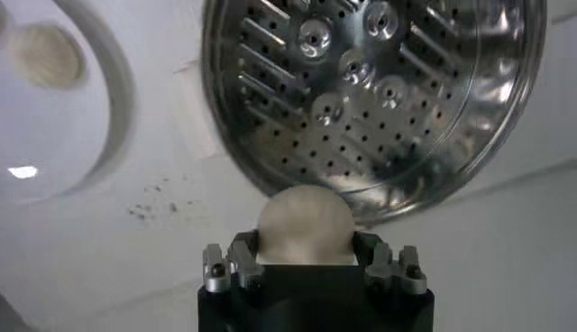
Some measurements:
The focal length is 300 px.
shallower of the spot at pixel (526, 86) and the spot at pixel (57, 229): the spot at pixel (526, 86)
perforated steel steamer visible: yes
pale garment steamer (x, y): no pale garment steamer visible
